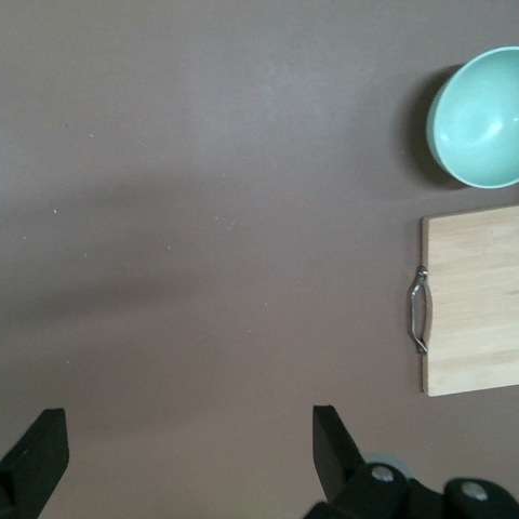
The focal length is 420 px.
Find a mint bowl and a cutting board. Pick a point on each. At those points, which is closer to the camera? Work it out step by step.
Mint bowl: pixel (494, 117), depth ≈ 45.1 cm
Cutting board: pixel (496, 302), depth ≈ 51.0 cm
Comparison: 45.1 < 51.0
Closer to the camera: mint bowl
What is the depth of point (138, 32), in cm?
43.1
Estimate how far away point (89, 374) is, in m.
0.531
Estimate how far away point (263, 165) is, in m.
0.470
